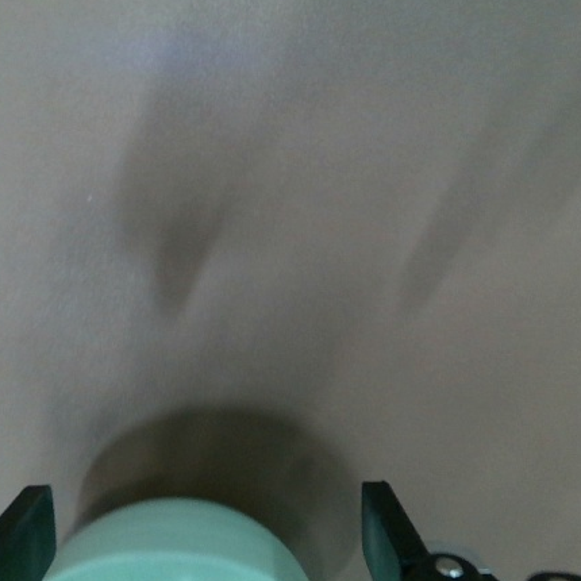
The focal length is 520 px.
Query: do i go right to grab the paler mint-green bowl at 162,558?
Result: No
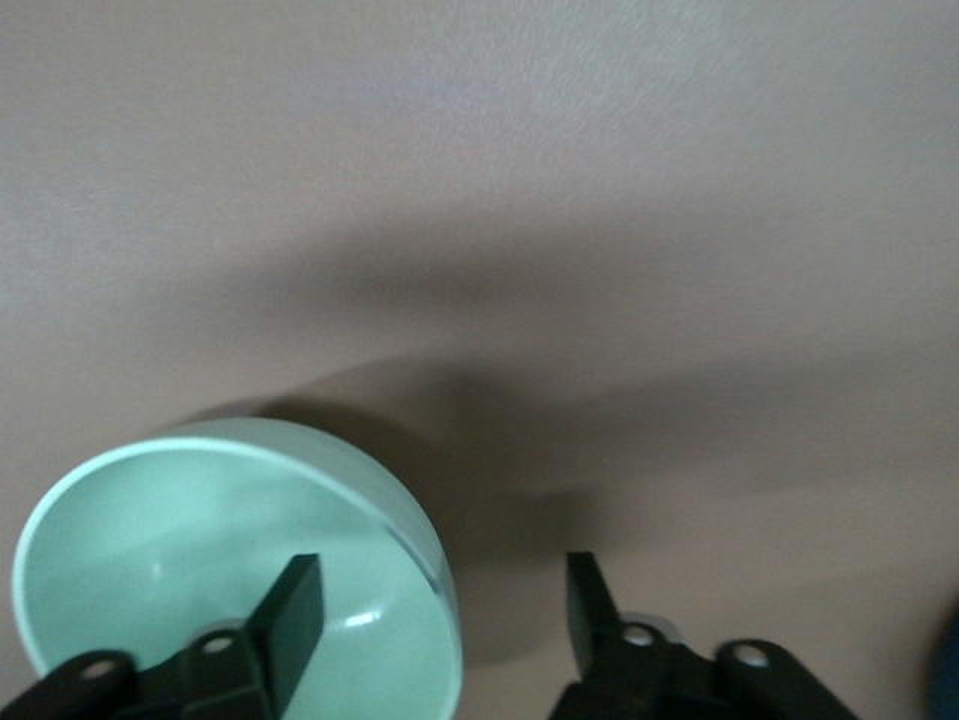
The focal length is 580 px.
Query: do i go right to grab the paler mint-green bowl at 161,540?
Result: No
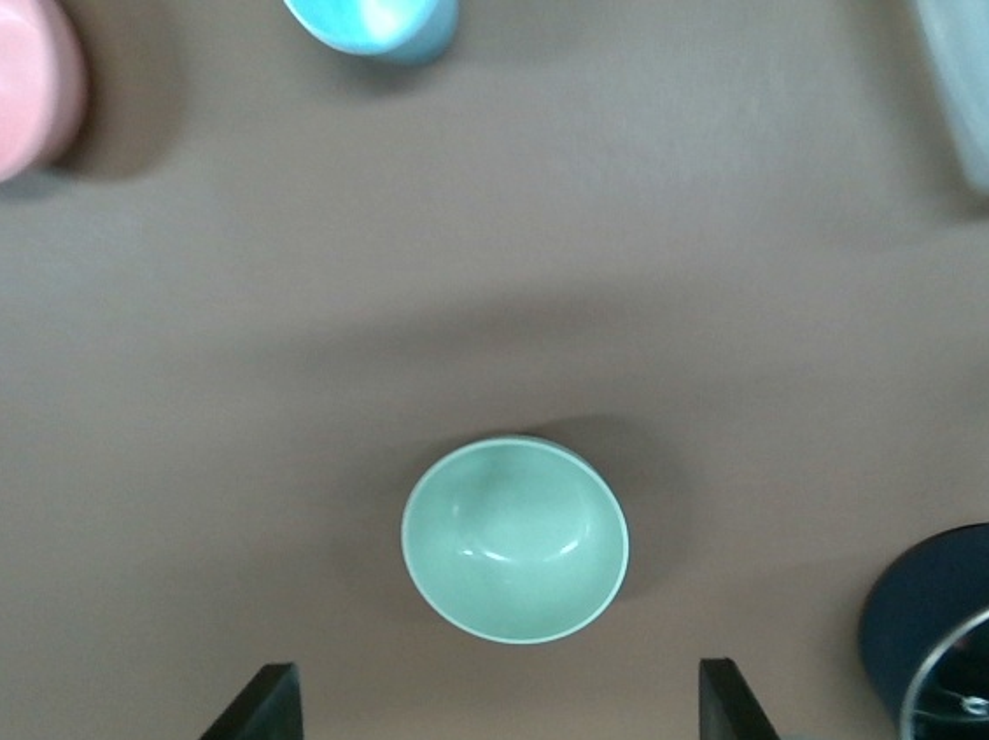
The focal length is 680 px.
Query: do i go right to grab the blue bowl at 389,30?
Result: No
